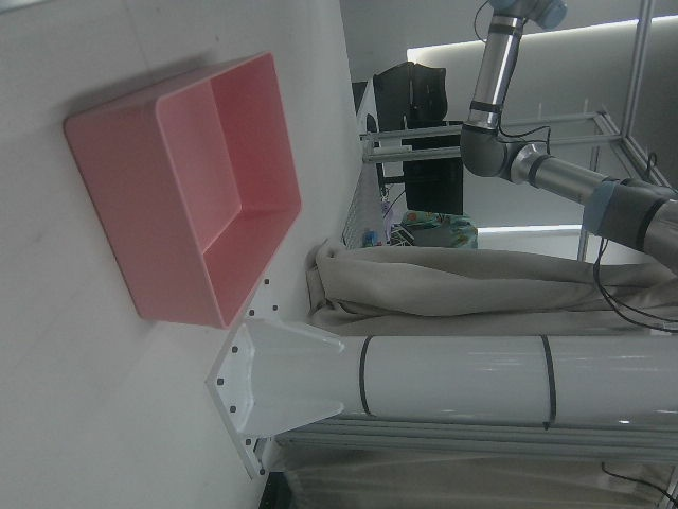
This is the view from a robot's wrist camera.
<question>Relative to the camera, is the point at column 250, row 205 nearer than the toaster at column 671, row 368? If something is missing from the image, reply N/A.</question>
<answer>N/A</answer>
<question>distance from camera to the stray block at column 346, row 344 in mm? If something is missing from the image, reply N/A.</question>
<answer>N/A</answer>
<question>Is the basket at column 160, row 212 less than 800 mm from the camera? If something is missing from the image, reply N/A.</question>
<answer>Yes</answer>
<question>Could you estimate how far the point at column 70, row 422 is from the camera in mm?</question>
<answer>Looks like 429 mm.</answer>
